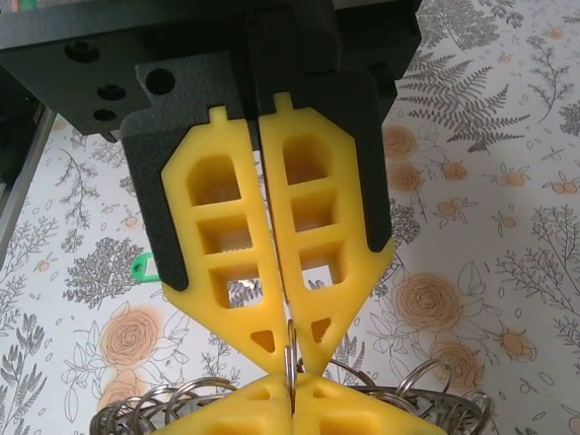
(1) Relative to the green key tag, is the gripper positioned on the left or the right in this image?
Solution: Right.
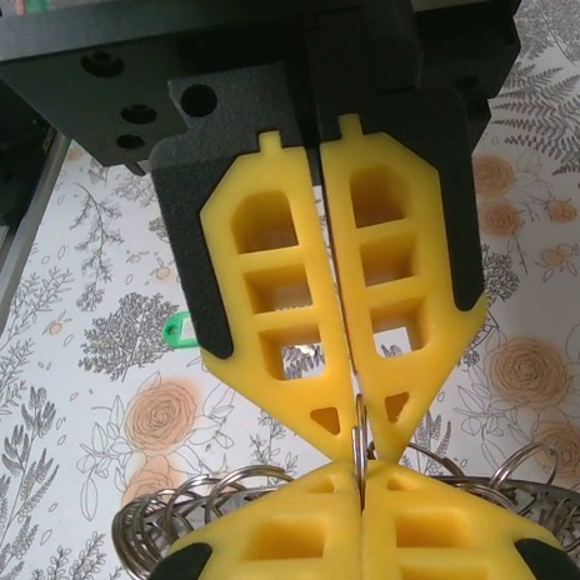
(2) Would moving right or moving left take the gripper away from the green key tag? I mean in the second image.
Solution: Right.
